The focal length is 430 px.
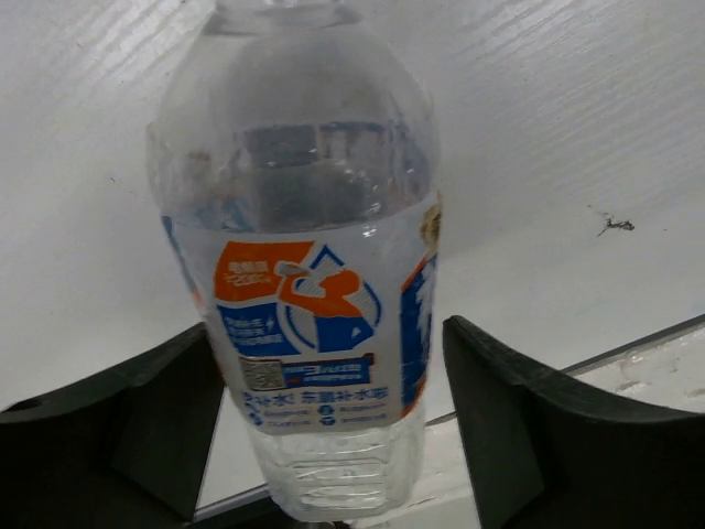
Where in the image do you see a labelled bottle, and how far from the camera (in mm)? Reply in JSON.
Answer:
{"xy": [314, 299], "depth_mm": 101}

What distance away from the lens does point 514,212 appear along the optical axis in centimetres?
15.4

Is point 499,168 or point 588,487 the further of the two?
point 499,168

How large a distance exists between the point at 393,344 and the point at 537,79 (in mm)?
89

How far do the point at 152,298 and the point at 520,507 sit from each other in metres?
0.151

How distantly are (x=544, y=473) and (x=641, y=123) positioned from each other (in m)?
0.120

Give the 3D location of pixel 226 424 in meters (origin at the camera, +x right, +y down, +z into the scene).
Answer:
(-0.070, 0.083, 0.231)

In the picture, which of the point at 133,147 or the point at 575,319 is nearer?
the point at 133,147

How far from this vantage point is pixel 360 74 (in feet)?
0.406

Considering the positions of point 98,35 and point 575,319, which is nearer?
point 98,35

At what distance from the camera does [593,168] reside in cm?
14.5

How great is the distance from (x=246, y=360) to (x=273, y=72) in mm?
81

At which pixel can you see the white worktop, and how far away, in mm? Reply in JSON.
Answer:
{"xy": [89, 165], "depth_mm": 139}

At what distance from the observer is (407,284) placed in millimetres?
103

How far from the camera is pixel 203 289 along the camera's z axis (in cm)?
10.1

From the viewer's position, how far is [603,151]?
141 millimetres

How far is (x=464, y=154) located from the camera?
0.141 metres

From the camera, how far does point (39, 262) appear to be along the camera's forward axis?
0.162 metres

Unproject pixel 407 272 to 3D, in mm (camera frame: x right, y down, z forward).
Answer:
(12, 0, 102)
